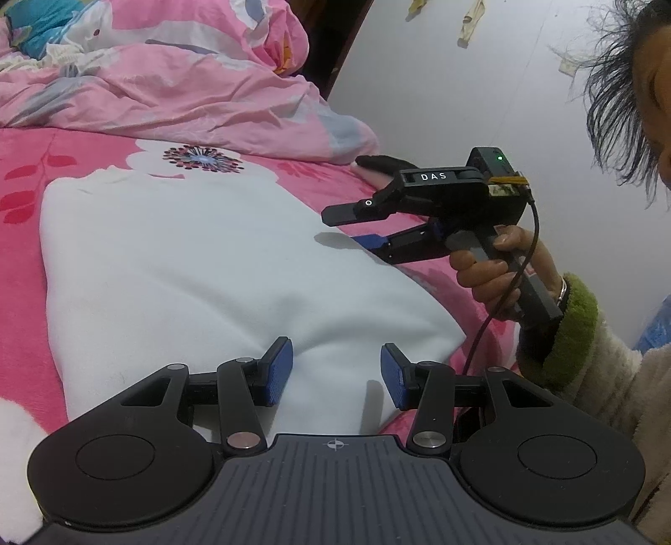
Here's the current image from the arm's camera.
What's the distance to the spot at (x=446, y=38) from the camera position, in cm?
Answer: ~132.7 cm
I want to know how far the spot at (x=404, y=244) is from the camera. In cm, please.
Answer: ~29.6 cm
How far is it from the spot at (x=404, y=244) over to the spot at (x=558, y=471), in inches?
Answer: ~10.4 in
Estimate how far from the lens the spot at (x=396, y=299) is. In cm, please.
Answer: ~21.1 cm
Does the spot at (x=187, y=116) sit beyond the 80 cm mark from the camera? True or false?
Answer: false
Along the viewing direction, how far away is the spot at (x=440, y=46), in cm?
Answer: ~136.7 cm
